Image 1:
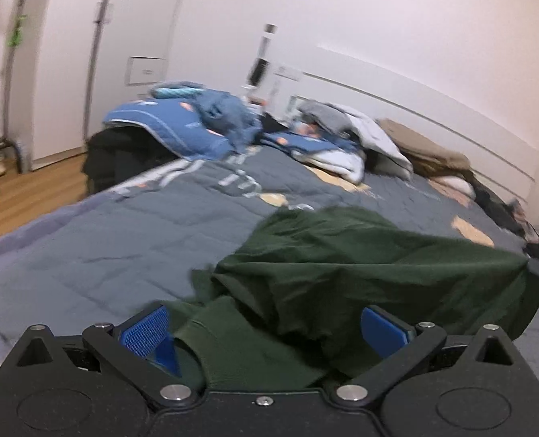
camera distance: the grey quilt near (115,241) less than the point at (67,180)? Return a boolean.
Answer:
true
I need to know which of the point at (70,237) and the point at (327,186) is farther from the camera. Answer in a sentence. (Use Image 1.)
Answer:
Between the point at (70,237) and the point at (327,186), the more distant from the lens is the point at (327,186).
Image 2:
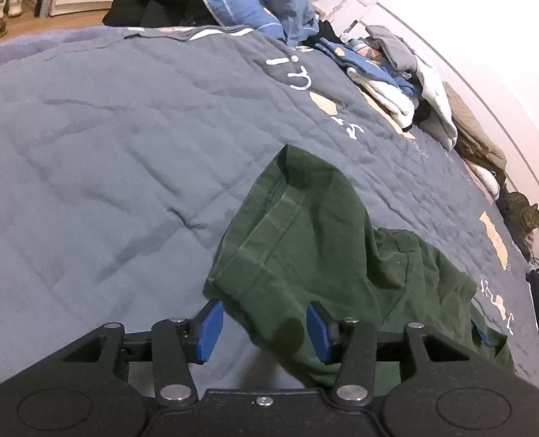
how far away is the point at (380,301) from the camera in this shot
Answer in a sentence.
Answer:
From the viewpoint of this photo, the point at (380,301) is 9.8 inches away.
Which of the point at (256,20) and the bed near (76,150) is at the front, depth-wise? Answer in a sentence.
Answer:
Of the point at (256,20) and the bed near (76,150), the camera is closer to the bed near (76,150).
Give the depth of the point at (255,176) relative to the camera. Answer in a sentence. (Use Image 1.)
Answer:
The camera sees the point at (255,176) at a depth of 27.9 inches.
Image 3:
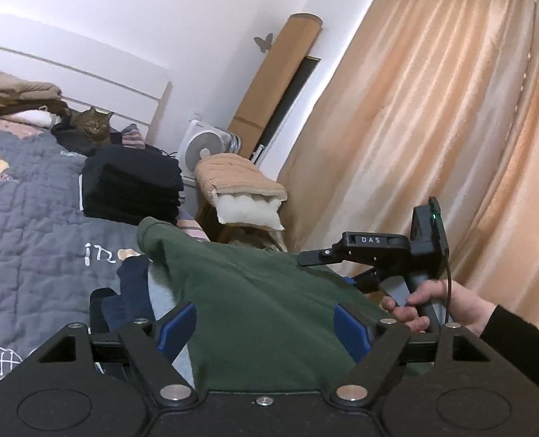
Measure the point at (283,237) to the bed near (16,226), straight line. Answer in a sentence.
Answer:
From the point at (283,237) to the bed near (16,226) it is 49.6 inches.
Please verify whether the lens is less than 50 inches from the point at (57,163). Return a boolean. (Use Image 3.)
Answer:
true
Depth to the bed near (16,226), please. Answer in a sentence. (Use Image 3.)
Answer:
From where the picture was taken, the bed near (16,226) is about 16.0 inches away.
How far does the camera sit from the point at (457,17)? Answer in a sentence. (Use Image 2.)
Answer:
As far as I can tell, the point at (457,17) is 45.7 inches from the camera.
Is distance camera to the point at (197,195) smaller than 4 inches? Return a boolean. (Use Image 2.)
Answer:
false
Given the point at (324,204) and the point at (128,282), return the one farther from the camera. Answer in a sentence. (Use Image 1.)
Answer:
From the camera's viewpoint, the farther of the point at (324,204) and the point at (128,282) is the point at (324,204).
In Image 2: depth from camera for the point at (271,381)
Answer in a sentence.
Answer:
Along the camera's viewing axis, the point at (271,381) is 6.6 inches out.
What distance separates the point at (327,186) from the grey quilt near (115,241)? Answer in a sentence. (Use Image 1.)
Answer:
The straight-line distance between the point at (327,186) and the grey quilt near (115,241) is 23.5 inches.
